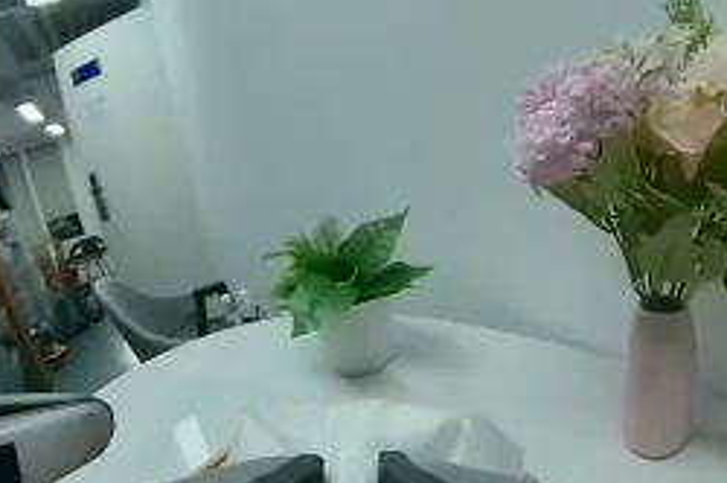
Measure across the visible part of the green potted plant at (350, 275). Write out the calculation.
Physical size ≈ 18.6 cm
Edges: (323, 221), (391, 357)
Size in the image = sqrt((391 - 323)^2 + (357 - 221)^2) = 152 px
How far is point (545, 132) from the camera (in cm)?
22.1
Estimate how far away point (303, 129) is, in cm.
92.5
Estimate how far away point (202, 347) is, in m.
0.69
